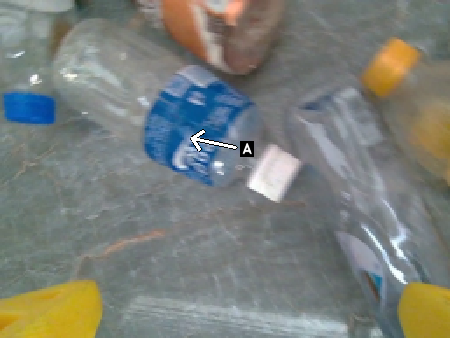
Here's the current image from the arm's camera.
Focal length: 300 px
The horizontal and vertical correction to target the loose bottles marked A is 0.031 m left and 0.022 m up.
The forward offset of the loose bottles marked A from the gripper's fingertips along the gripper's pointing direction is 0.089 m.
